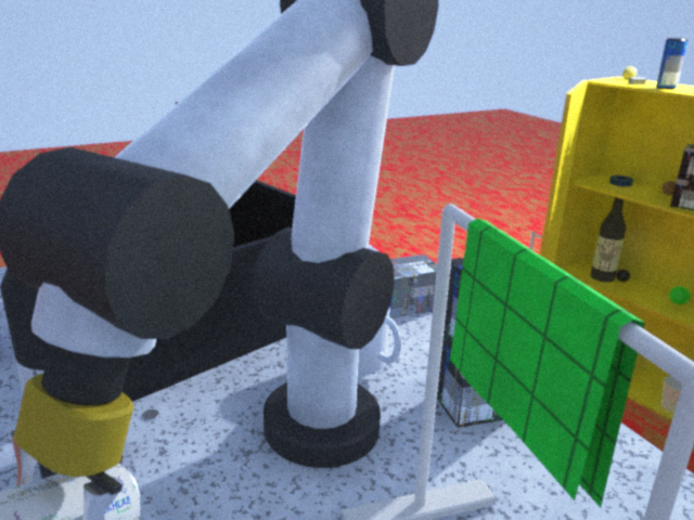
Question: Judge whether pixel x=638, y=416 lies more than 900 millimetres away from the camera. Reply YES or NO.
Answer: YES

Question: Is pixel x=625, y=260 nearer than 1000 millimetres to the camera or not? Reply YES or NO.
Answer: NO

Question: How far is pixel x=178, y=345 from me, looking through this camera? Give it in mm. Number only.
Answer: 821

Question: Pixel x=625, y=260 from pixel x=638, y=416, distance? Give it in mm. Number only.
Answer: 514

